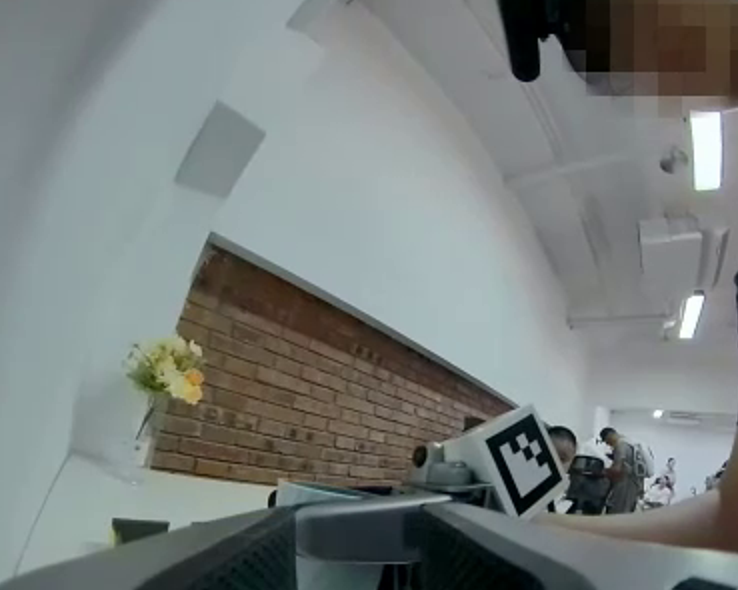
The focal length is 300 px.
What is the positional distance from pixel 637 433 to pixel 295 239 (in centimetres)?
505.2

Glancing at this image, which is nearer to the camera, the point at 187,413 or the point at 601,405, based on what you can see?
the point at 187,413

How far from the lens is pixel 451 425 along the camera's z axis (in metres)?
1.662

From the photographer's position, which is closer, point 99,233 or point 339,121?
point 99,233

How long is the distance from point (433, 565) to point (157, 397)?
62.6cm

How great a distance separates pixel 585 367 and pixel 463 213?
3.857 m

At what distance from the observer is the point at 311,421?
1.043 meters

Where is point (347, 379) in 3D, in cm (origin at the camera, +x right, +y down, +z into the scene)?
(-9.0, 33.9, 118.6)

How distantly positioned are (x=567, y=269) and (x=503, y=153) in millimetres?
1566

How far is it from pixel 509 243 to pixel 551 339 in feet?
4.119

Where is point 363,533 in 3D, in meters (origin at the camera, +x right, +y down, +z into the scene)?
(-0.002, 0.109, 0.111)

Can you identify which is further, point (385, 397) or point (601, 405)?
point (601, 405)

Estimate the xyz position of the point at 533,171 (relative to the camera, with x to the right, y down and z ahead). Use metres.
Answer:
(1.215, -0.975, 2.144)

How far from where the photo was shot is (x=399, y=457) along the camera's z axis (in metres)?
1.338

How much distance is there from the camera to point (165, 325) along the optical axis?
0.631 meters

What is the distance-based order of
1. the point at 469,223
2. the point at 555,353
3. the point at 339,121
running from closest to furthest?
the point at 339,121 < the point at 469,223 < the point at 555,353

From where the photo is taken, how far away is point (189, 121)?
2.067ft

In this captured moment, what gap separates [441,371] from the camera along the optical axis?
1.645m

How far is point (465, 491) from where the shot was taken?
0.147 m

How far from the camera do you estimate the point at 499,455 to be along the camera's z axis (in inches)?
6.29

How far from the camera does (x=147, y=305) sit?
0.606 meters

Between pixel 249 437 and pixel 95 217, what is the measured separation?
76.2cm

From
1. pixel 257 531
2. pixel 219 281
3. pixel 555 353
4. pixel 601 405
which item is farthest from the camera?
pixel 601 405
